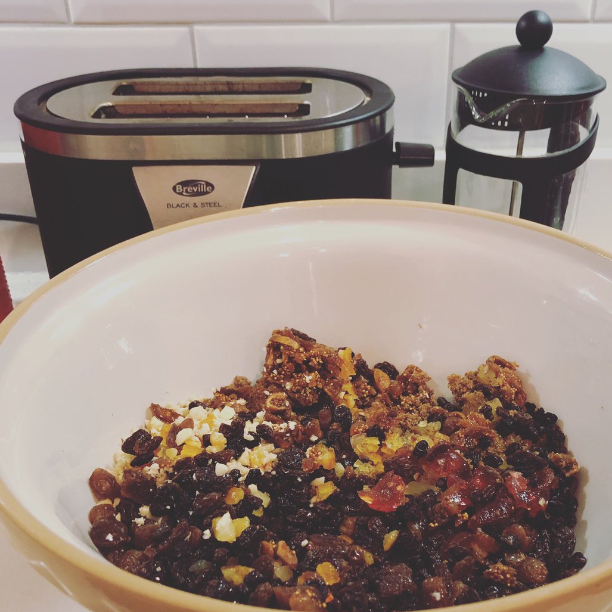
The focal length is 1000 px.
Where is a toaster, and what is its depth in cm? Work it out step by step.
Position in the image: (200, 148)
Edge pixels: (28, 167), (432, 148)
Size in pixels = √((432 - 28)² + (167 - 148)²) = 404 px
Real size ≈ 29.4 cm
Distance from the camera = focal length · real size / size in pixels = 1000 · 29.4 / 404 = 72.8 cm
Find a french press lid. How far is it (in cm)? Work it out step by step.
Position in the image: (529, 67)
Edge pixels: (457, 67), (605, 80)
Size in pixels = √((605 - 457)² + (80 - 67)²) = 149 px
Real size ≈ 10.7 cm
Distance from the camera = focal length · real size / size in pixels = 1000 · 10.7 / 149 = 71.8 cm
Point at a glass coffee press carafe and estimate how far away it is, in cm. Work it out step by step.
Position in the image: (521, 128)
Edge pixels: (508, 212), (543, 12)
Size in pixels = √((543 - 508)² + (212 - 12)²) = 203 px
Real size ≈ 15.2 cm
Distance from the camera = focal length · real size / size in pixels = 1000 · 15.2 / 203 = 74.9 cm
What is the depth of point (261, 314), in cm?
72.2
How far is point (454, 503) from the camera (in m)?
0.622
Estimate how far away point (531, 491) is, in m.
0.632
